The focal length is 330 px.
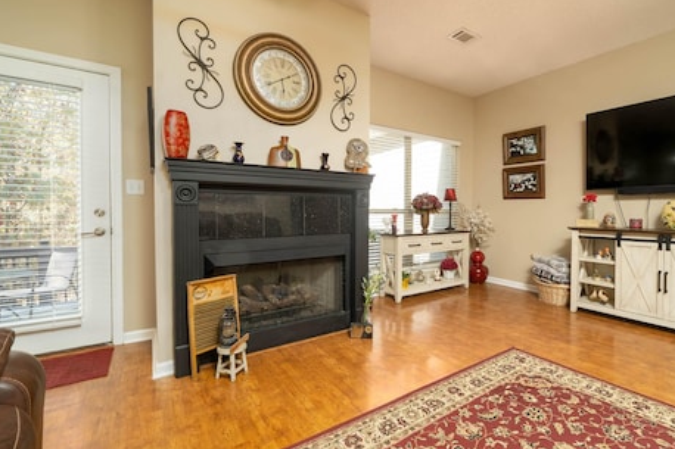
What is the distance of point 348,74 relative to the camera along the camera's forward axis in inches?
109

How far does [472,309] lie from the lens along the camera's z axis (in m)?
3.20

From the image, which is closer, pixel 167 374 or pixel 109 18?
pixel 167 374

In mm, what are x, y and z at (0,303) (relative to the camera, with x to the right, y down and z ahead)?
(-2117, 505, 2542)

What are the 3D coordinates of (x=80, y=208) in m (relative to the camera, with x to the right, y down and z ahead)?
(-1.78, -0.13, 2.70)

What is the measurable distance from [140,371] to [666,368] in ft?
11.1

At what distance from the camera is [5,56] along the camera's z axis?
2475mm

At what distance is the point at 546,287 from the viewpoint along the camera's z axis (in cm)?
328

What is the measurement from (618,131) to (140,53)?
14.1 feet

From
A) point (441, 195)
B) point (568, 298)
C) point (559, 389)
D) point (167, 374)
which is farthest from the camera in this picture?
point (441, 195)

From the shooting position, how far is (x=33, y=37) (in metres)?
2.52

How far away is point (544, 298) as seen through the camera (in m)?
3.32

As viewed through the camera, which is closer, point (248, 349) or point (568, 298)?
point (248, 349)

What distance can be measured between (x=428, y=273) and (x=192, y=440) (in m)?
2.93

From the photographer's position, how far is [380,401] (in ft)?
5.85

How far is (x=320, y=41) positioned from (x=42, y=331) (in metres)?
2.88

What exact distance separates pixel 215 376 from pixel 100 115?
2.07m

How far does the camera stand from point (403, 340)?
8.34 feet

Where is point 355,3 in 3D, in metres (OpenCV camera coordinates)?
(0.19, -1.83, 2.67)

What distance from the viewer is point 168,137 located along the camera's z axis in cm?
213

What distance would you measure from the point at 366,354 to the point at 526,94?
3.67 metres

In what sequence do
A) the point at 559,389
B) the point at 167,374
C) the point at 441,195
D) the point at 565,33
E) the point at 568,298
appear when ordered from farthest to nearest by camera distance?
the point at 441,195
the point at 568,298
the point at 565,33
the point at 167,374
the point at 559,389

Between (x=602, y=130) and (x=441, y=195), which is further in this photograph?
(x=441, y=195)
